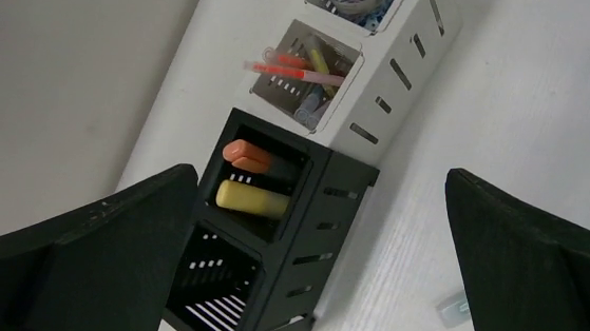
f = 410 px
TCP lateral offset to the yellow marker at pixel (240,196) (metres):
left 0.074
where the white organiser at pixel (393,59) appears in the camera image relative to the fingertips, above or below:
above
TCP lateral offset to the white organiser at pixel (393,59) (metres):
right 0.053
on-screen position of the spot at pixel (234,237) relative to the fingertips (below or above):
below
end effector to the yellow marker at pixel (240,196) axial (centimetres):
9.6
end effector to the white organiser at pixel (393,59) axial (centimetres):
17.5
